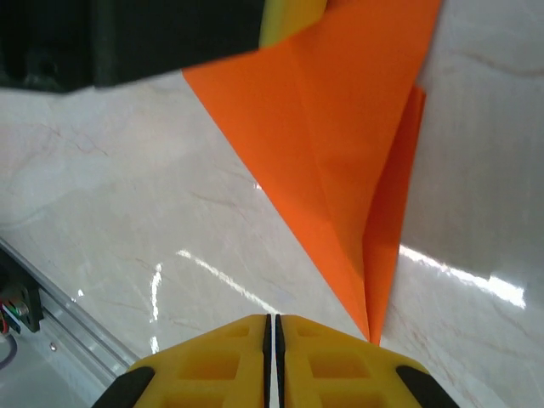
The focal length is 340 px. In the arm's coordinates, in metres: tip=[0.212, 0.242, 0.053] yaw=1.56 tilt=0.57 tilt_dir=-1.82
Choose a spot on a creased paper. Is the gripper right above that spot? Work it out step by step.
Creased paper: pixel (340, 153)
Going straight down, the gripper lands at: (333, 263)
Error right in the picture: about 0.001 m
Error up in the picture: about 0.043 m
Picture right, in the arm's axes = (cos(yaw), sin(yaw)) = (cos(1.56), sin(1.56)) = (0.011, 1.000)
Picture up, in the arm's axes = (-sin(yaw), cos(yaw)) = (-1.000, 0.011)
Move = error right * picture right + error up * picture up = 0.001 * (0.011, 1.000) + 0.043 * (-1.000, 0.011) = (-0.043, 0.001) m
Goal = tip + move = (0.212, 0.242) + (-0.043, 0.001) = (0.169, 0.243) m
Distance to move = sqrt((-0.043)^2 + 0.001^2) = 0.043 m
Lined up (within 0.02 m)? 0.043 >= 0.02, so no
